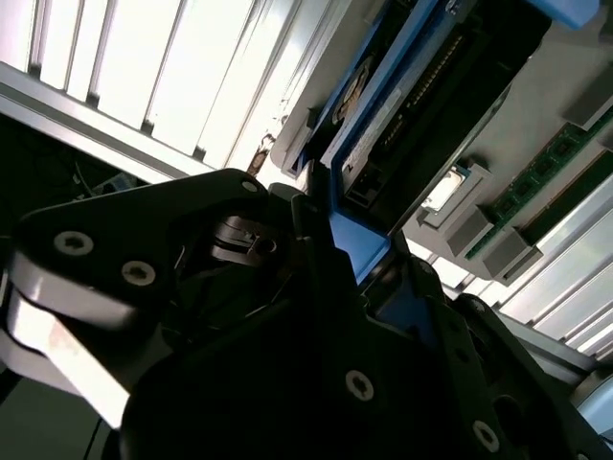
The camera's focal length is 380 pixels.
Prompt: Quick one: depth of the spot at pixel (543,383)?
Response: 0.097 m

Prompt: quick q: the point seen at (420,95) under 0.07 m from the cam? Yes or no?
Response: No

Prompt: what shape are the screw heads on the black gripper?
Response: round

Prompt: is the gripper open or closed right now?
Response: looks closed, around a blue part

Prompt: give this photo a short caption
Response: black robot gripper working near computer parts

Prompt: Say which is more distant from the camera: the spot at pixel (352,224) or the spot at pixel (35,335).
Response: The spot at pixel (352,224)

